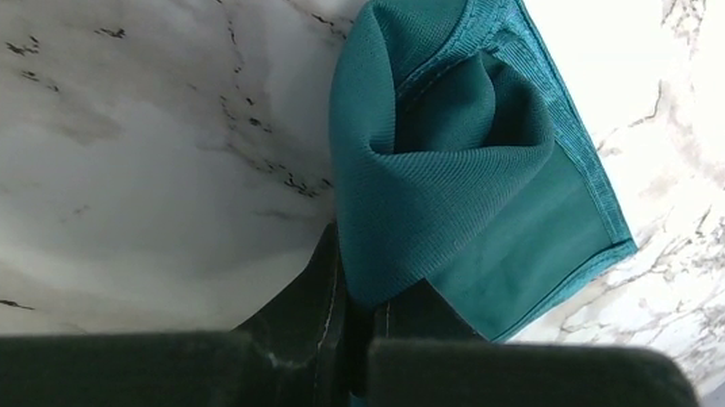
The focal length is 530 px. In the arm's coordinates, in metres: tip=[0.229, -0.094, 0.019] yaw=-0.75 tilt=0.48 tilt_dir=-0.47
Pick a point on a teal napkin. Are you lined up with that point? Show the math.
Teal napkin: pixel (474, 187)
Spot straight below the gripper: (359, 221)
Offset right in the image ~ 0.010 m
Offset up in the image ~ 0.041 m
Image right, in the arm's axes = (cos(yaw), sin(yaw)) = (cos(-0.75), sin(-0.75)) = (0.732, -0.682)
Image up, in the arm's axes = (-sin(yaw), cos(yaw)) = (0.682, 0.732)
Move = offset right * image right + offset up * image up = 0.010 * (0.732, -0.682) + 0.041 * (0.682, 0.732) = (0.035, 0.023) m
New position = tip + move = (0.229, -0.094) + (0.035, 0.023) = (0.264, -0.071) m
Length of the move = sqrt(0.035**2 + 0.023**2) = 0.042 m
Lined up (within 0.02 m)? 0.042 >= 0.02, so no
